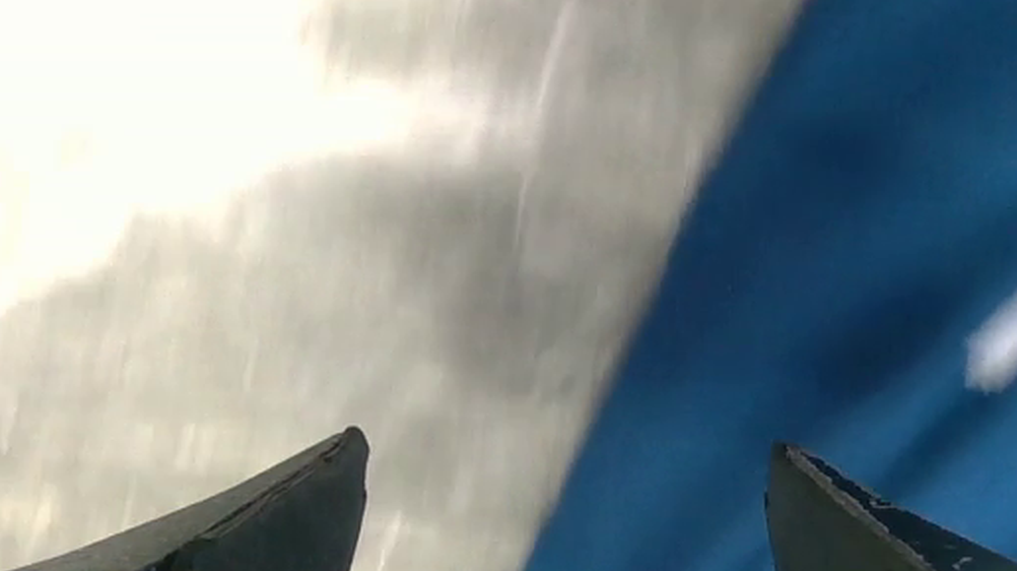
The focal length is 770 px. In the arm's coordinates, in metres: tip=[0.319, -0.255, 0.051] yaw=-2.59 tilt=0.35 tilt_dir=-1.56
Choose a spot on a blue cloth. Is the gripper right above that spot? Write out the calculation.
Blue cloth: pixel (994, 54)
Spot straight below the gripper: (541, 355)
Error right in the image ≈ 0.090 m
Error up in the image ≈ 0.066 m
Image right, in the arm's axes = (cos(yaw), sin(yaw)) = (cos(-2.59), sin(-2.59)) = (-0.852, -0.524)
Image up, in the arm's axes = (-sin(yaw), cos(yaw)) = (0.524, -0.852)
Move = error right · image right + error up · image up = 0.090 · (-0.852, -0.524) + 0.066 · (0.524, -0.852) = (-0.042, -0.103) m
Goal = tip + move = (0.319, -0.255) + (-0.042, -0.103) = (0.277, -0.358) m
Distance to move = √((-0.042)² + (-0.103)²) = 0.111 m
Lined up (within 0.02 m)? 0.111 ≥ 0.02, so no
